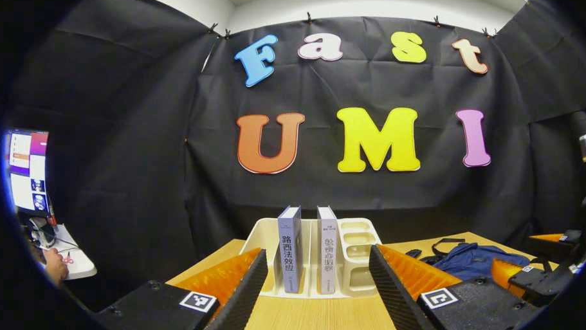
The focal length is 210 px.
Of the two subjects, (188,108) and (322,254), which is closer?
(322,254)

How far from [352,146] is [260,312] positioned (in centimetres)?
71.1

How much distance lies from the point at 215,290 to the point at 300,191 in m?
0.723

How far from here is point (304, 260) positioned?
557mm

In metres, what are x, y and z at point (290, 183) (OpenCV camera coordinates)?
(-0.011, 0.085, 0.811)

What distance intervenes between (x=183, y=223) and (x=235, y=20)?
1484 millimetres

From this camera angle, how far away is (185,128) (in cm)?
87.3

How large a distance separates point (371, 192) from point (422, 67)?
2.352 ft

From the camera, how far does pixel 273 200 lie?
0.816 m

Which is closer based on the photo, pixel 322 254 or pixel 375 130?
pixel 322 254

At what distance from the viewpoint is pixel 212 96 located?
90.6cm

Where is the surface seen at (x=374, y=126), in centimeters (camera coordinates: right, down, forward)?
(32.5, -17.9, 76.3)

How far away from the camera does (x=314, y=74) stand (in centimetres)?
83.3

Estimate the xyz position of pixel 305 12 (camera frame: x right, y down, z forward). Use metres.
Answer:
(0.033, -1.090, 0.935)

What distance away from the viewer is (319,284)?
0.446m

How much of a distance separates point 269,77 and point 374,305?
1041 mm

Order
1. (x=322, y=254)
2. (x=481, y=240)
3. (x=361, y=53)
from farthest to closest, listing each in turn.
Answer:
(x=361, y=53) > (x=481, y=240) > (x=322, y=254)

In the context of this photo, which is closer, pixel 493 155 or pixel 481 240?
pixel 481 240

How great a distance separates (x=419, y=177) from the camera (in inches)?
27.29

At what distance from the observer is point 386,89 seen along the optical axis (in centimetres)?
75.5

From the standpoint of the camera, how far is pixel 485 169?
570 mm

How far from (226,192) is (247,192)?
3.89 inches

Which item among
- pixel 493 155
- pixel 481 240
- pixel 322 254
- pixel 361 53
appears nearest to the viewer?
pixel 322 254
